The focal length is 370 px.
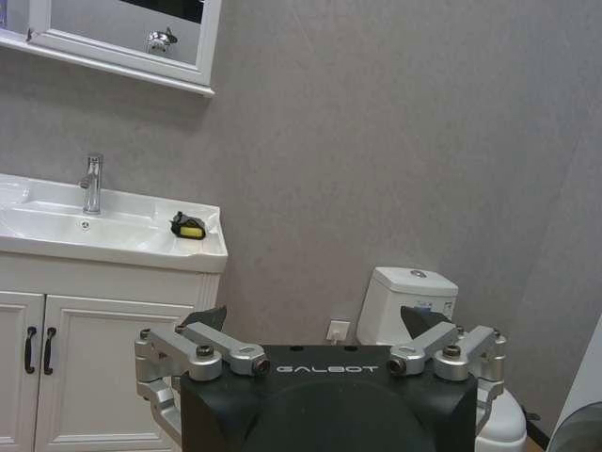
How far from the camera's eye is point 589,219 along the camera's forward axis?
160.0 cm

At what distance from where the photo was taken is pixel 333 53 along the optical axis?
50.84 inches

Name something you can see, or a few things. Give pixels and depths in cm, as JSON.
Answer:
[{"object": "white washbasin", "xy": [142, 256], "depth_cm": 83.7}, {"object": "black towel", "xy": [189, 227], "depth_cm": 111.2}]

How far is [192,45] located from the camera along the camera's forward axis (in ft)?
3.615

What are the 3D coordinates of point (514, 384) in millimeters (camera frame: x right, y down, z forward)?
(1108, 788, 1823)

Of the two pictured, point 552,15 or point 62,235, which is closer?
point 62,235

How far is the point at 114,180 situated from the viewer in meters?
1.220

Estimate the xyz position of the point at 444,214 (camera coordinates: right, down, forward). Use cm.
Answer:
(64.5, -6.0, 157.7)

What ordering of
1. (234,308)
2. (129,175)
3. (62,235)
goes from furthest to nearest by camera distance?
(234,308) → (129,175) → (62,235)

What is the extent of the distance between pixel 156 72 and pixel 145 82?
0.119 meters

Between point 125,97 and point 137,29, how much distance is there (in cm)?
20.9

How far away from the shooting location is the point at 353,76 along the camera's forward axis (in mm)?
1330

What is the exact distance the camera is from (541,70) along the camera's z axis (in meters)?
1.518

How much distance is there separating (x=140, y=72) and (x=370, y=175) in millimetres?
873

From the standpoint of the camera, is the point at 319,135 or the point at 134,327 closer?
the point at 134,327

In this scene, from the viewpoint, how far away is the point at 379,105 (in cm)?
138.4

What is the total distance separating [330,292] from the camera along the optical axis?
1535 millimetres

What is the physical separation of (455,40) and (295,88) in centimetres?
66.2
